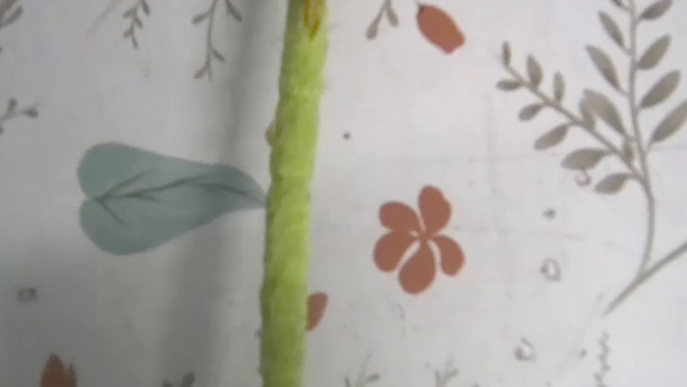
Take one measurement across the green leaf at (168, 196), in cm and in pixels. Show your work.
Physical size: about 1.4 cm
Edges: (159, 245), (176, 158)
Size in the image = sqrt((176 - 159)^2 + (245 - 158)^2) = 89 px
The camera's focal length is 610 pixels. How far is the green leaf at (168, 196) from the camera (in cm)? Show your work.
Depth = focal length * physical size / size in the image = 610 * 1.4 / 89 = 9.6 cm
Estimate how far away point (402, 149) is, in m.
0.11
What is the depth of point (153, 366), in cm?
10.2
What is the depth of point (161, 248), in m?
0.10
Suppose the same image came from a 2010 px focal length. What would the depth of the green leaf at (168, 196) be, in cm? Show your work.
Depth = focal length * physical size / size in the image = 2010 * 1.4 / 89 = 31.6 cm
